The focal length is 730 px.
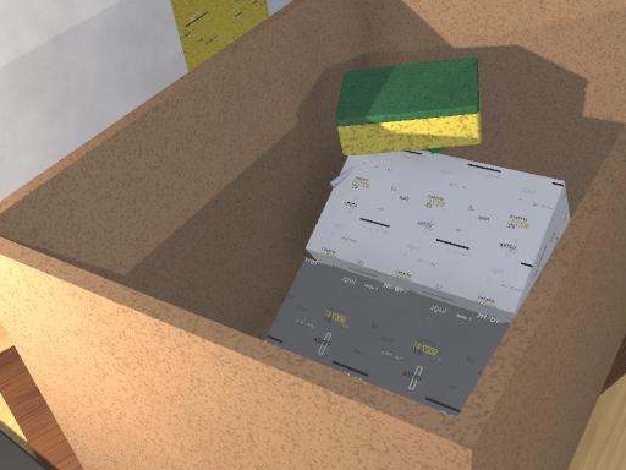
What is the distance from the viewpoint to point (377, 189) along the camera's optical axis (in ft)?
1.840

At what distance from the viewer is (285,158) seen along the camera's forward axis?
0.553 meters

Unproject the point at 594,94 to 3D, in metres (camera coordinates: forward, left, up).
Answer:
(0.530, -0.203, 0.101)

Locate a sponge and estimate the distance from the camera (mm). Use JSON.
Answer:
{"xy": [410, 107], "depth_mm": 490}

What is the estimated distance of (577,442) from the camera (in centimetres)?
45.7

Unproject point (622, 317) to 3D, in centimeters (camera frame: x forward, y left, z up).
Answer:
(48.7, -20.8, -5.5)

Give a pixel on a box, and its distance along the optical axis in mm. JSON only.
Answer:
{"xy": [443, 228], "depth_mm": 527}

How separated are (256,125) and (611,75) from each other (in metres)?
0.251

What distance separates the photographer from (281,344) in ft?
1.642

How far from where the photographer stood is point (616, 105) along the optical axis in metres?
0.525

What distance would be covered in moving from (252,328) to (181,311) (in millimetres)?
293

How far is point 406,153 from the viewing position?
564 mm

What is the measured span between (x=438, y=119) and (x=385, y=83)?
0.174 ft

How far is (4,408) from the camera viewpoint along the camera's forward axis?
554mm

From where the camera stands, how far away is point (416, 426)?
22.8 centimetres

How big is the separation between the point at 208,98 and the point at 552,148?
0.908 feet
